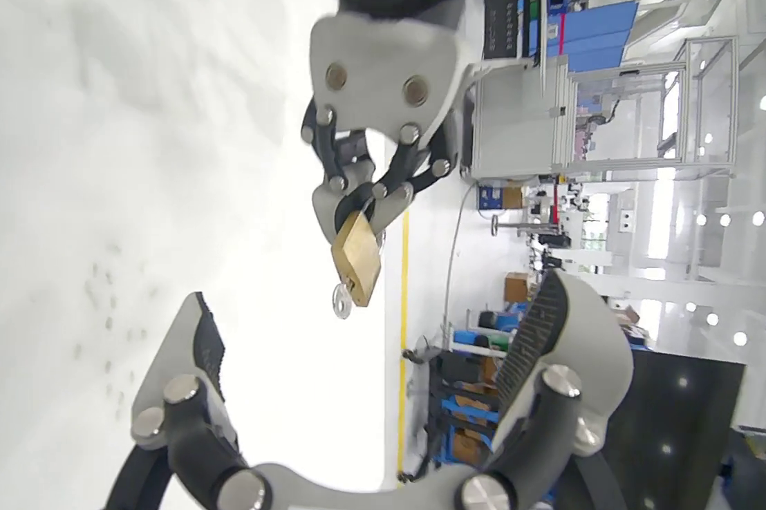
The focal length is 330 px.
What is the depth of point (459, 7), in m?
0.129
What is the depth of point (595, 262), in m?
5.155
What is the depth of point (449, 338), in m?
3.070
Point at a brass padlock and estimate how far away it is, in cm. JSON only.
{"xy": [356, 250], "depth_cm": 17.1}
